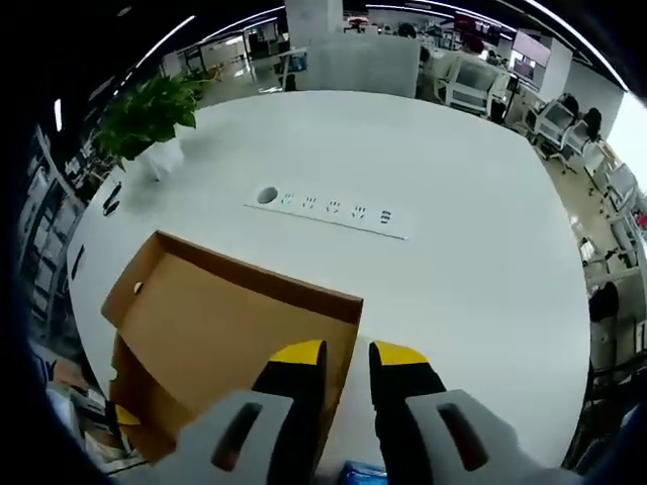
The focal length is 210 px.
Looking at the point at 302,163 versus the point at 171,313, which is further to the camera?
the point at 302,163

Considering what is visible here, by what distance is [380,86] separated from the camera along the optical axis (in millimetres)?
640

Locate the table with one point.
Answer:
(455, 263)

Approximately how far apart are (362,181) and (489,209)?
248mm

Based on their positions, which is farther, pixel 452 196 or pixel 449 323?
pixel 452 196

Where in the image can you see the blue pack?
[362,471]

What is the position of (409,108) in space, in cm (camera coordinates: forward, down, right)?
(54.9, -43.8, 21.9)

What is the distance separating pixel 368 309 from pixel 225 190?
1.187ft

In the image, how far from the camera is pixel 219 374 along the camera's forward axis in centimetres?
15.1

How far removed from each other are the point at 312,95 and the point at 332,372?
0.84 meters

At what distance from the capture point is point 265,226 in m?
0.33

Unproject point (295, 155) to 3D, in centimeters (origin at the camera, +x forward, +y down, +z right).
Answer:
(42.7, -19.9, -9.8)

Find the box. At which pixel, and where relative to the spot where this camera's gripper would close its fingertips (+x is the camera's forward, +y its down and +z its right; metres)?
[222, 323], offset (0.057, 0.025, -0.133)

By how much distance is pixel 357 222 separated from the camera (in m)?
0.32

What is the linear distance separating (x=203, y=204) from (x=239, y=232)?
143mm

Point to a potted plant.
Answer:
(147, 116)

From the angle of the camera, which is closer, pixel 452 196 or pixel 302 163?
pixel 452 196

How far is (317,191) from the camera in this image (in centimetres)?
36.2

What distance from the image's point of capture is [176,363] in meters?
0.15

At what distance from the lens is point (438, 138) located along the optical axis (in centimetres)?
44.8

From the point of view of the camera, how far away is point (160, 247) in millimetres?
225

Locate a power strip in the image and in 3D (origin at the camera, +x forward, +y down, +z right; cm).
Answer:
(329, 207), at (34.0, -6.2, -1.9)
